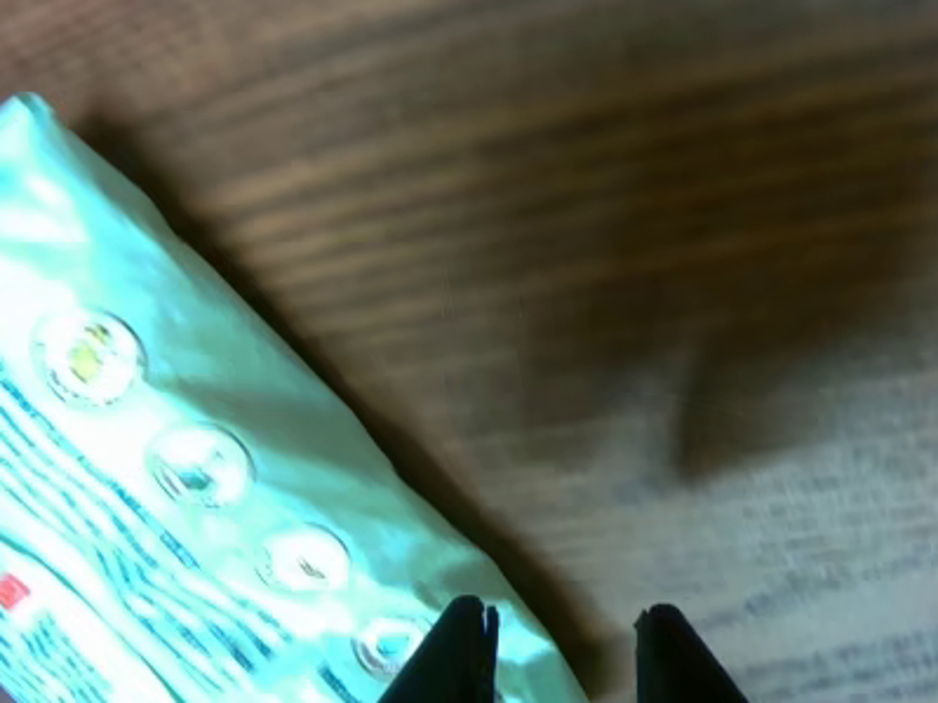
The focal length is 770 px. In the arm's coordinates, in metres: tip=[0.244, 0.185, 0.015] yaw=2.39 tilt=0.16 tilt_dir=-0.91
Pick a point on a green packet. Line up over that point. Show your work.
Green packet: pixel (130, 504)
Spot straight below the gripper: (609, 529)
Error right in the image ≈ -0.060 m
Error up in the image ≈ 0.013 m
Image right, in the arm's axes = (cos(yaw), sin(yaw)) = (cos(2.39), sin(2.39)) = (-0.731, 0.683)
Image up, in the arm's axes = (-sin(yaw), cos(yaw)) = (-0.683, -0.731)
Move = error right × image right + error up × image up = -0.060 × (-0.731, 0.683) + 0.013 × (-0.683, -0.731) = (0.035, -0.050) m
Goal = tip + move = (0.244, 0.185) + (0.035, -0.050) = (0.279, 0.135) m
Distance to move = √(0.035² + (-0.050)²) = 0.061 m
Lined up before the move (within 0.02 m)? 0.061 ≥ 0.02, so no
